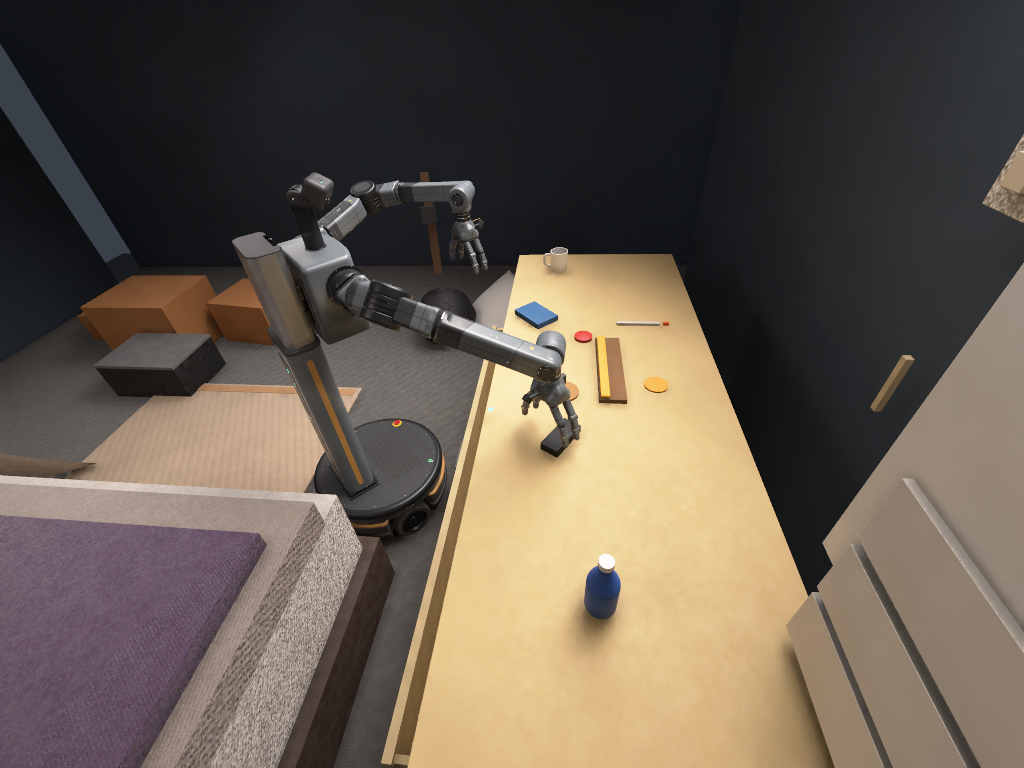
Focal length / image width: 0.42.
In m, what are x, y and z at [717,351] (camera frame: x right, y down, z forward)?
(1.301, -0.206, 2.833)

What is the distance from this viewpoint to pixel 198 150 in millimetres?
3873

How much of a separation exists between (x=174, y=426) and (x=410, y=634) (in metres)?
2.06

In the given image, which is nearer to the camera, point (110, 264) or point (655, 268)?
point (655, 268)

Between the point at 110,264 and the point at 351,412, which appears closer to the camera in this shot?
the point at 351,412

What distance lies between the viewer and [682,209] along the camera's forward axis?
12.354ft

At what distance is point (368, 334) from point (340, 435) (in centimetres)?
184.8

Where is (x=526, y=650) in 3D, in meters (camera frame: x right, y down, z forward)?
(0.030, 0.543, 0.913)

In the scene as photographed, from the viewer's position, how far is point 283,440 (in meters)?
2.59

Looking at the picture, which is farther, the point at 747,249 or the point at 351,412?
the point at 351,412

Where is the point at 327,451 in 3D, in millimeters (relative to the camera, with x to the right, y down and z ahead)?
(-759, 278, 1840)

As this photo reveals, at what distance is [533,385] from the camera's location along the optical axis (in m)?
1.25

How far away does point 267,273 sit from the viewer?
132.2 centimetres

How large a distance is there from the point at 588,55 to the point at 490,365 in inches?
95.93

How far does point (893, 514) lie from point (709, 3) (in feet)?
11.87

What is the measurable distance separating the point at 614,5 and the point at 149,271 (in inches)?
192.63

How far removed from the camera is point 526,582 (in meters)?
1.02

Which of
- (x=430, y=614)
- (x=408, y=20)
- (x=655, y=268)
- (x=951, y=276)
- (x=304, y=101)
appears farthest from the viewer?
(x=304, y=101)

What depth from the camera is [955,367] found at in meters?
0.53

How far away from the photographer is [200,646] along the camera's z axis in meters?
1.05

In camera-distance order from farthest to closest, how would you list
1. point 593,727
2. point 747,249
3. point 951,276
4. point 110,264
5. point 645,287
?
point 110,264
point 747,249
point 645,287
point 951,276
point 593,727

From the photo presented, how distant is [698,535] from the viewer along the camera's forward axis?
1088 mm

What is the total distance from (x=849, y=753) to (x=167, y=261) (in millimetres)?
5959
